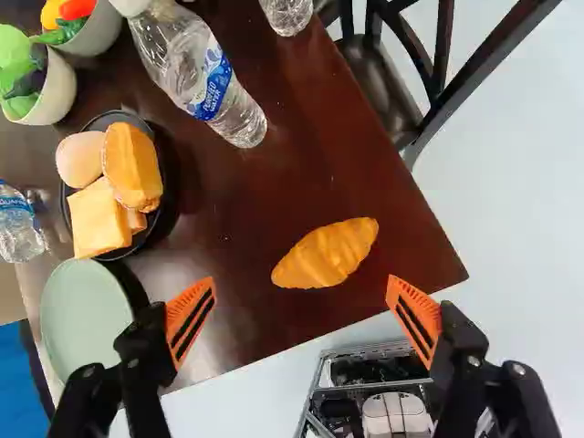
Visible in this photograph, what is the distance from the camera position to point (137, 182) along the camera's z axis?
0.309 metres

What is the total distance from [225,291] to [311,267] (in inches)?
6.18

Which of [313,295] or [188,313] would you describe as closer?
[188,313]

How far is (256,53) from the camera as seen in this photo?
32.2 cm

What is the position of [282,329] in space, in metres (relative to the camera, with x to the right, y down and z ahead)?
(-0.027, 0.142, 0.304)

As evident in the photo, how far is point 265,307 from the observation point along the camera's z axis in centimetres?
31.1

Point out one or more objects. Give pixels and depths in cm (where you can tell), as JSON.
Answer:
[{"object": "croissant", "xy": [326, 255], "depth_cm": 24.4}, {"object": "pale roll", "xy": [80, 158], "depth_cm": 34.6}, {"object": "black plate", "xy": [115, 253], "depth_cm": 36.7}, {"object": "clear bottle", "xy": [196, 74]}, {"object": "long bun", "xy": [132, 164], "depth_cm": 31.1}]

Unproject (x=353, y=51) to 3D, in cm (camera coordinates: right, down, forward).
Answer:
(14.9, -50.4, 62.0)

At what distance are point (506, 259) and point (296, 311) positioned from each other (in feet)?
3.234

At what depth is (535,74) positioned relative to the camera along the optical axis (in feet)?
2.597

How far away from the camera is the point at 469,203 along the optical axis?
88.1 cm

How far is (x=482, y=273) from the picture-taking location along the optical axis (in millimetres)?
877

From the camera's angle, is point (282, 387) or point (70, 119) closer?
point (70, 119)

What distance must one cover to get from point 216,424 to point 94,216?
53.64 inches

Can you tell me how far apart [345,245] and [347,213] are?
5.7 centimetres

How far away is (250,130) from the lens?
0.932 feet

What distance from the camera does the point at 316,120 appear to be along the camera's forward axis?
0.976 feet

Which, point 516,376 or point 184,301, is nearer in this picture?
point 516,376
